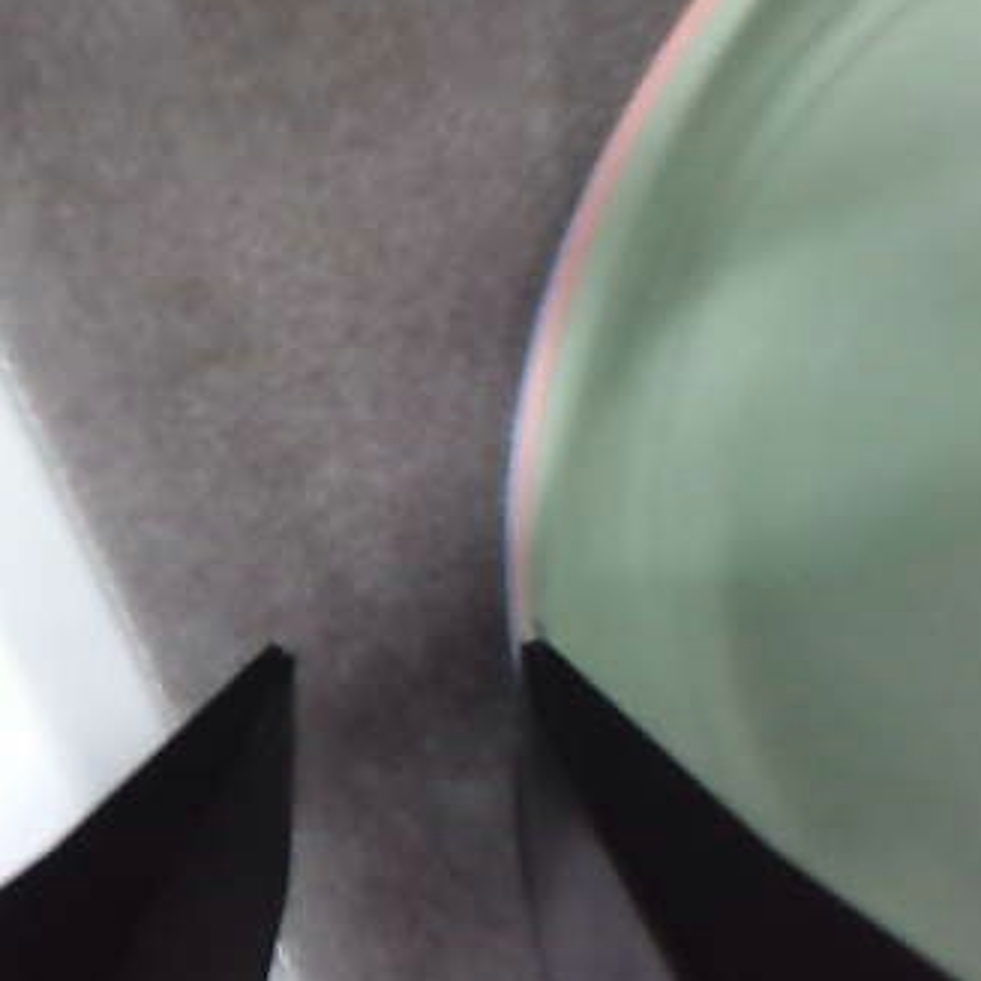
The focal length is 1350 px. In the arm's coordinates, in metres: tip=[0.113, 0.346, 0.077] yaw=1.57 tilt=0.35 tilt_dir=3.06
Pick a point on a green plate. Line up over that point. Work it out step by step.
Green plate: at (928, 460)
Going straight down, the gripper lands at: (392, 578)
Error right in the picture ≈ 0.070 m
Error up in the picture ≈ 0.018 m
Picture right, in the arm's axes = (cos(yaw), sin(yaw)) = (cos(1.57), sin(1.57)) = (0.001, 1.000)
Picture up, in the arm's axes = (-sin(yaw), cos(yaw)) = (-1.000, 0.001)
Move = error right · picture right + error up · picture up = 0.070 · (0.001, 1.000) + 0.018 · (-1.000, 0.001) = (-0.018, 0.070) m
Target = tip + move = (0.113, 0.346) + (-0.018, 0.070) = (0.095, 0.416) m
Distance to move = √((-0.018)² + 0.070²) = 0.072 m
Lined up before the move (within 0.02 m)? 0.072 ≥ 0.02, so no
